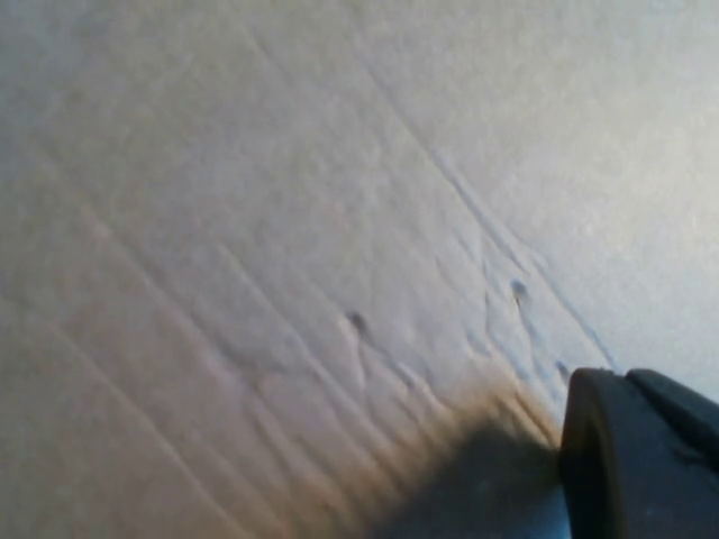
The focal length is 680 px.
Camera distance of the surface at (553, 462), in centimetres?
12.2 cm

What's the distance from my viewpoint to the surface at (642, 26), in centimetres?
15.2 cm

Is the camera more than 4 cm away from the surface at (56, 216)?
yes

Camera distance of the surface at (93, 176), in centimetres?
10.3 cm

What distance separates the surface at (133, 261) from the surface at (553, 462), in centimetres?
7.9 cm

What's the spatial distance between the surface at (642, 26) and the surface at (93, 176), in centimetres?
12.0 cm

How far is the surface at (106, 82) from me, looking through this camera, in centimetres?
10.6 cm

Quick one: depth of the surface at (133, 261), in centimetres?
10.4 cm

